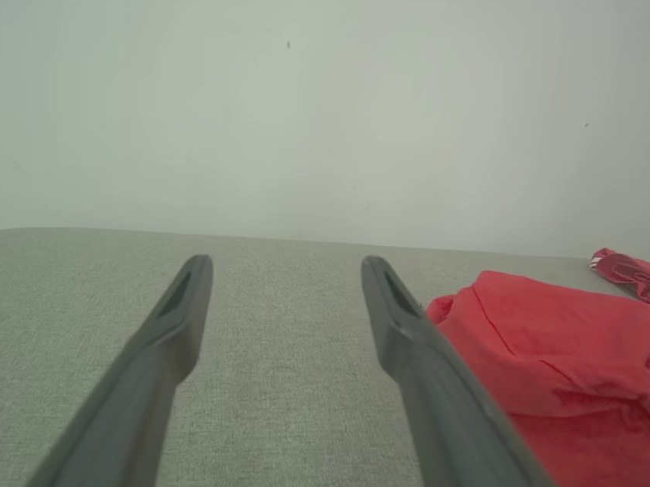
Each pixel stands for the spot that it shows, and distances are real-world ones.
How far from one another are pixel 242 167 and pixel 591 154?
0.660 metres

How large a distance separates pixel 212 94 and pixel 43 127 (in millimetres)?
263

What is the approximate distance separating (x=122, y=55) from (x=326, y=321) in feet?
1.586

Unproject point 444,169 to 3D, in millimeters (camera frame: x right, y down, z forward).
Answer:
(211, -133, 697)

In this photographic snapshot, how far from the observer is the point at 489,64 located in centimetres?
64.4

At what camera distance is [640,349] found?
221 millimetres

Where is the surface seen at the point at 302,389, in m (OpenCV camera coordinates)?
(-0.015, 0.101, 0.253)

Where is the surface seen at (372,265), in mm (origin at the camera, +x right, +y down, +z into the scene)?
(13, 6, 103)

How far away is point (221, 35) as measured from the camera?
52.7cm

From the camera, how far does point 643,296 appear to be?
511mm

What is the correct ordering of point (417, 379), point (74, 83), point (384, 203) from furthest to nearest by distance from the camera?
point (384, 203)
point (74, 83)
point (417, 379)

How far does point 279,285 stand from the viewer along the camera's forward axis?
0.364 meters

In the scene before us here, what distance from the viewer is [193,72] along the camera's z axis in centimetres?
53.4

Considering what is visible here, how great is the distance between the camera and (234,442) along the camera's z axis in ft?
0.687

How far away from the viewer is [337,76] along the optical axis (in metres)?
0.590

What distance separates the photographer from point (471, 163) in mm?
706

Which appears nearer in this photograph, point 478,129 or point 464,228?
point 478,129

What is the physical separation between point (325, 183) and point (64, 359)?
1.624ft

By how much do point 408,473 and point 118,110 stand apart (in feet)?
1.913

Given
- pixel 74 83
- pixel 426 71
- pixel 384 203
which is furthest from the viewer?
pixel 384 203

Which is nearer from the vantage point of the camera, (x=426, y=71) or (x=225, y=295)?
(x=225, y=295)

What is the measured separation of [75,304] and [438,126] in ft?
1.989

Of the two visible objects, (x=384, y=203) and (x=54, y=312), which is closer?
(x=54, y=312)
